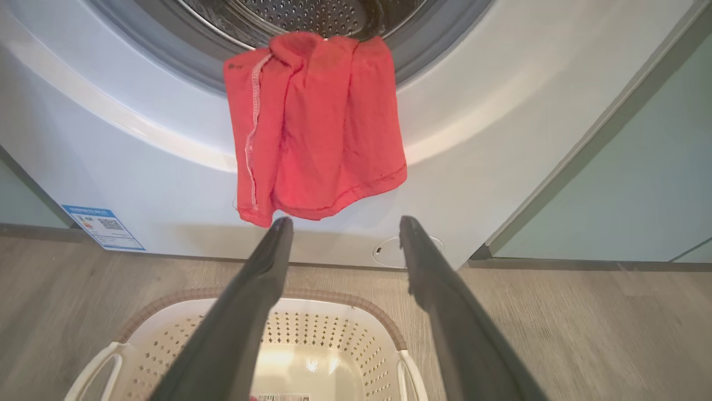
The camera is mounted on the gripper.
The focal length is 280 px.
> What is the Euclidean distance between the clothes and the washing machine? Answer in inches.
6.9
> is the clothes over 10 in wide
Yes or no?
No
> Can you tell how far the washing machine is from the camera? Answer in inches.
10.5
